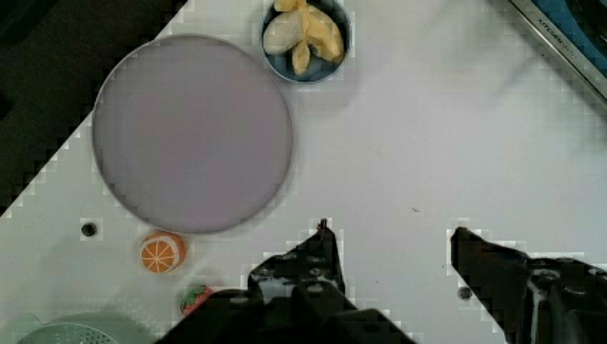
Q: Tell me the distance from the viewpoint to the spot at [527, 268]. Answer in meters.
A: 0.128 m
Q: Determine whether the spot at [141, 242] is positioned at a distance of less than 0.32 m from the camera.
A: no
